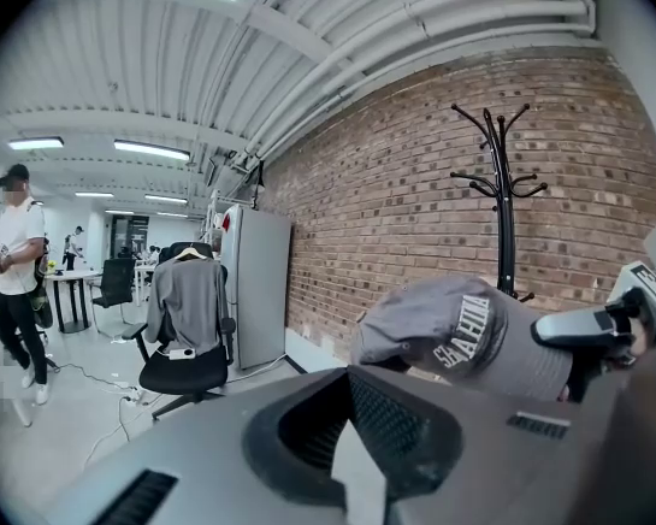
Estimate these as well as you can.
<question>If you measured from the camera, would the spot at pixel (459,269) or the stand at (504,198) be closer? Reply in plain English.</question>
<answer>Should be the stand at (504,198).</answer>
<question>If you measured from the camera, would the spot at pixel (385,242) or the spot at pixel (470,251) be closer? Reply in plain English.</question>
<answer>Should be the spot at pixel (470,251).</answer>
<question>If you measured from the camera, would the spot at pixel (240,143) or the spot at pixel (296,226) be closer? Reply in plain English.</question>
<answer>Should be the spot at pixel (296,226).</answer>
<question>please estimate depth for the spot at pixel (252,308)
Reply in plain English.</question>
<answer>That's 1.63 metres.</answer>
